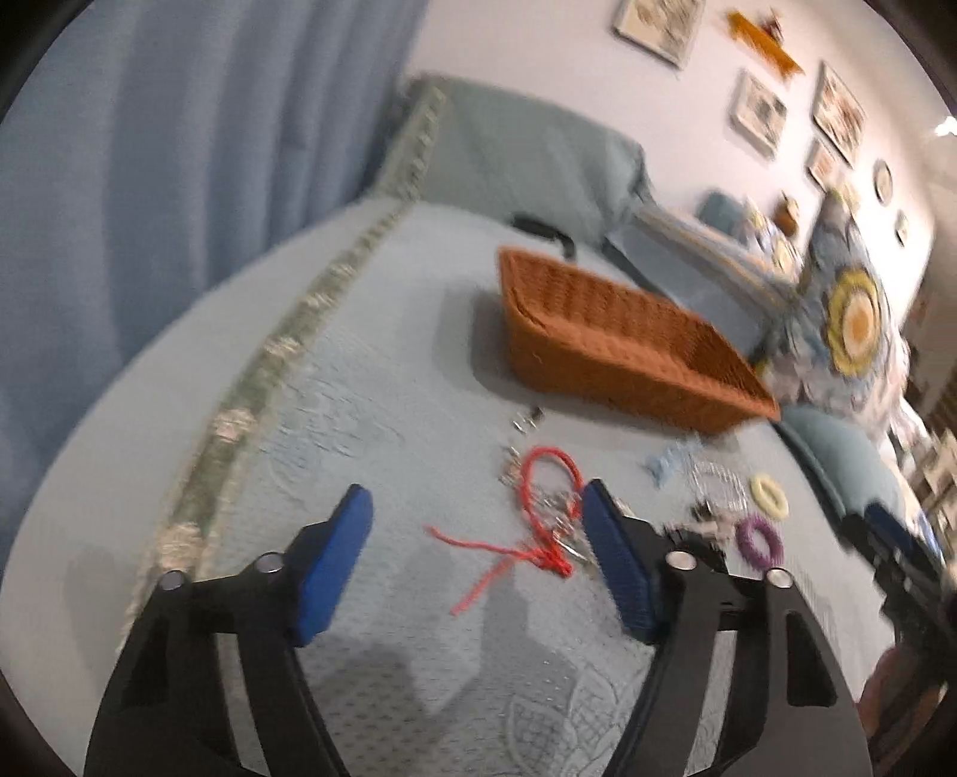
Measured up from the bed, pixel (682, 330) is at 4.2 centimetres.
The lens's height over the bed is 15.5 centimetres.
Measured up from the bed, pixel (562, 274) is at 5.8 centimetres.
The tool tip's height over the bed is 5.2 centimetres.
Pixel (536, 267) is 5.8 centimetres above the bed.
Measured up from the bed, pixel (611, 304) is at 4.3 centimetres.
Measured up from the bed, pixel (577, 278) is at 5.9 centimetres.
